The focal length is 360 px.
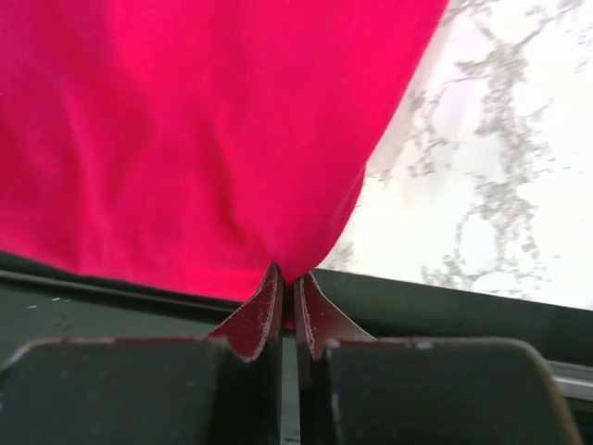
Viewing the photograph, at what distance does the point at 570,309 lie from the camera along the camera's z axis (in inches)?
7.52

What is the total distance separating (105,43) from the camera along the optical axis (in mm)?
166

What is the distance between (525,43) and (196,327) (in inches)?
8.75

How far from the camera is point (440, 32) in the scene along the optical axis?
0.174 metres

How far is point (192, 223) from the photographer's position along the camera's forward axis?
0.521 ft

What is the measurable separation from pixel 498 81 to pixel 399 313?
0.128 metres

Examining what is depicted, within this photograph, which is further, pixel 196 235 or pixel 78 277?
pixel 78 277

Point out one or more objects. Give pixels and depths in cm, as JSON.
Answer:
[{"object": "cloth", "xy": [185, 129], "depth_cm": 16.3}]

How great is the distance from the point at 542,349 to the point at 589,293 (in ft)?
0.126

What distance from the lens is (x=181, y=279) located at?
0.533 ft

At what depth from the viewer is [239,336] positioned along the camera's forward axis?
8.0 cm

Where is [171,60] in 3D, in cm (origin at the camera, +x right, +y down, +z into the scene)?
(-5.6, -7.4, 16.3)

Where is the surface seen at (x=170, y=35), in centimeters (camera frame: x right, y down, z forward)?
(-5.6, -8.5, 16.2)

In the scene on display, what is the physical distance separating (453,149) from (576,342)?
12.6 centimetres

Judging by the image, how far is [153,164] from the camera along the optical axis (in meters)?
0.164

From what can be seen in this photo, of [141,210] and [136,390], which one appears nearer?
[136,390]

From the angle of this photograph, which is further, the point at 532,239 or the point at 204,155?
the point at 532,239

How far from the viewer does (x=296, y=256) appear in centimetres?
14.4
